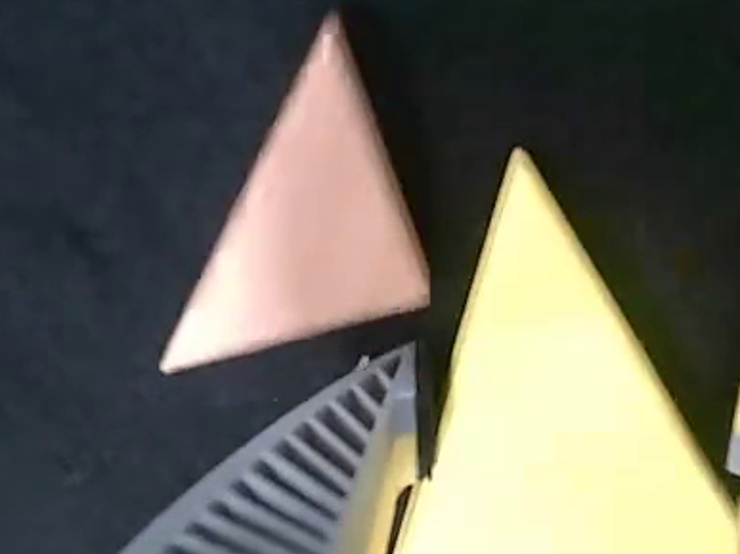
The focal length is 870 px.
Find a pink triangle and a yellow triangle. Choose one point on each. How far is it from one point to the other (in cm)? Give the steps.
Pink triangle: pixel (314, 256), depth ≈ 9.9 cm
Yellow triangle: pixel (574, 514), depth ≈ 11.7 cm
Offset across the image ≈ 4.7 cm
Depth offset = 11.7 - 9.9 = 1.8 cm
Straight-line distance = √(offset across the image² + depth offset²) = √(4.7² + 1.8²) = 5.0 cm
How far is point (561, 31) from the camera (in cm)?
9.3
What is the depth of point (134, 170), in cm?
9.8
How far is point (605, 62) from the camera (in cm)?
9.4
